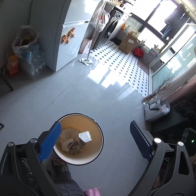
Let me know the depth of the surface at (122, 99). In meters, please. Depth: 1.208 m.
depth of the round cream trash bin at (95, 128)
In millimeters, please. Looks like 442 mm.
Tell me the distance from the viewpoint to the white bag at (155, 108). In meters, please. Maybe 1.051 m.
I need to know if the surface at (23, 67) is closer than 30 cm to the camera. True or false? false
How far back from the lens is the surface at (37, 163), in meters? Approximately 0.048 m.
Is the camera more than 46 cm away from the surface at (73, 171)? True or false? true
